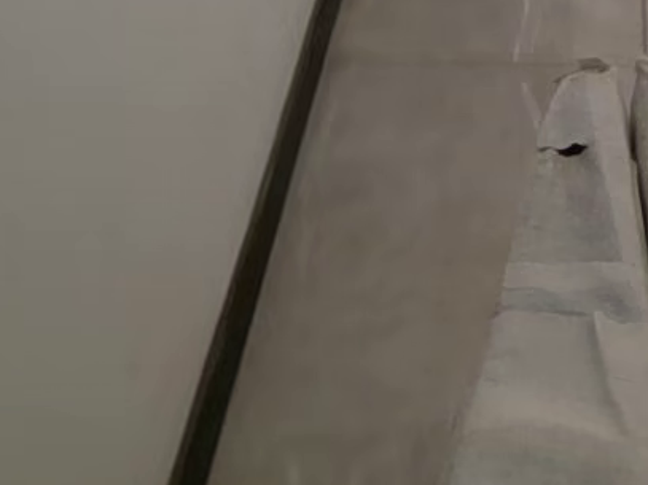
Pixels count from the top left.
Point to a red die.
This image doesn't seem to have a red die in it.
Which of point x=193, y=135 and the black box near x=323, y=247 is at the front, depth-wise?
This image doesn't seem to have a black box in it.
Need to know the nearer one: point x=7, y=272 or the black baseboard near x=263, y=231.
point x=7, y=272
